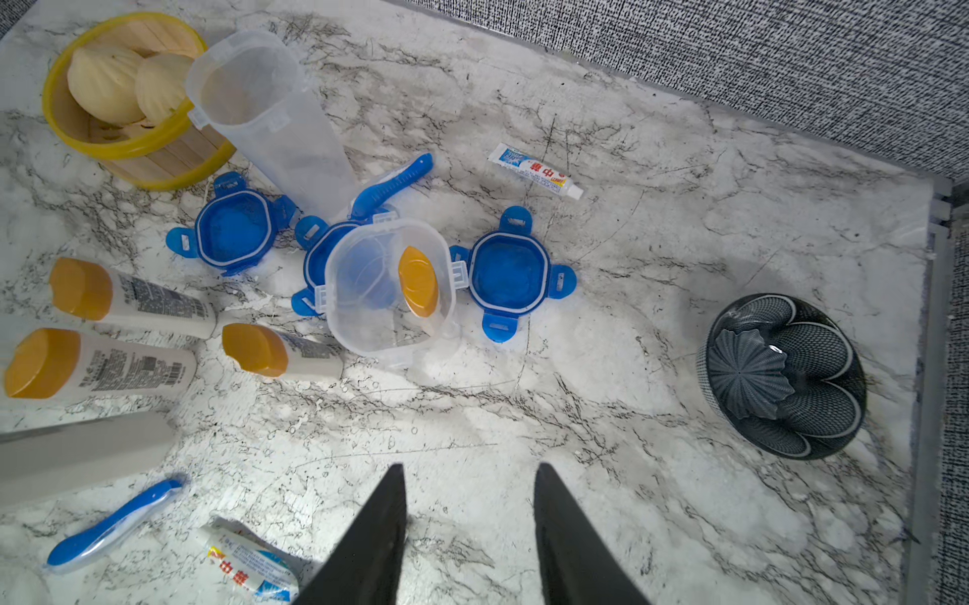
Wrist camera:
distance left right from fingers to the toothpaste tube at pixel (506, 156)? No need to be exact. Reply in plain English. The lateral shift required before the jaws line up with the toothpaste tube at pixel (506, 156) is 3 centimetres to the right.
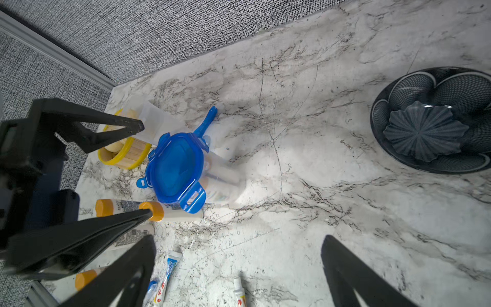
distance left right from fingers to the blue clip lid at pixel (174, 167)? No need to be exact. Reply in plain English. The lateral shift required before the jaws line up with the blue clip lid at pixel (174, 167) is 8 centimetres to the left.
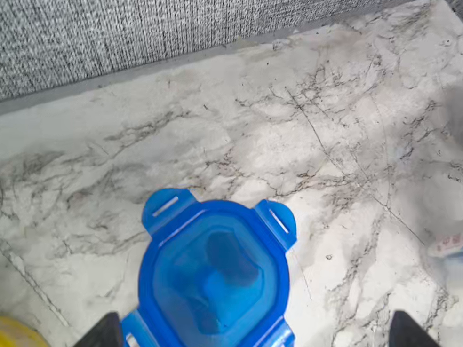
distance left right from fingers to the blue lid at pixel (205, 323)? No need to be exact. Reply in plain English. The lateral shift required before the jaws line up with the blue lid at pixel (205, 323) is 2 centimetres to the left.
